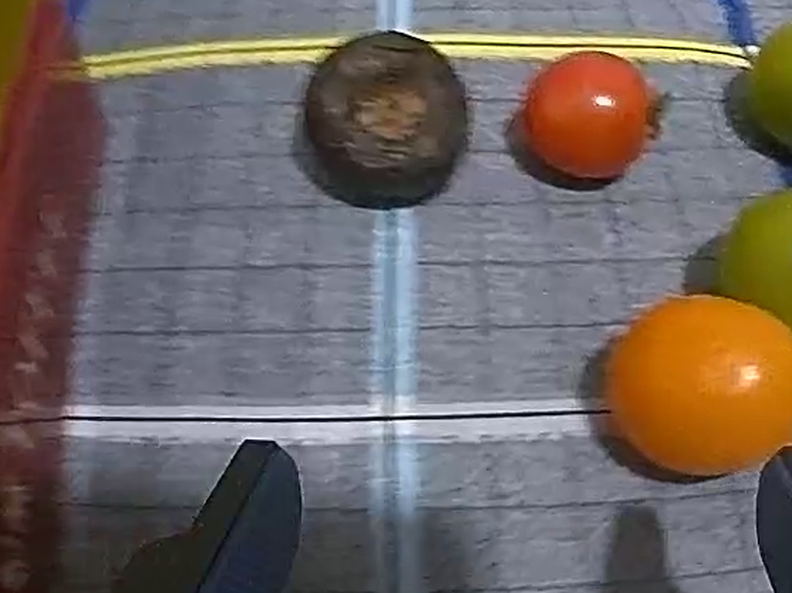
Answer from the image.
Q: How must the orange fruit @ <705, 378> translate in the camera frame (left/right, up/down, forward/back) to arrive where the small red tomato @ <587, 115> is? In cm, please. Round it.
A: 2 cm left, 5 cm up, 5 cm forward
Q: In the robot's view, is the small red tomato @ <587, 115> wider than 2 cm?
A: Yes
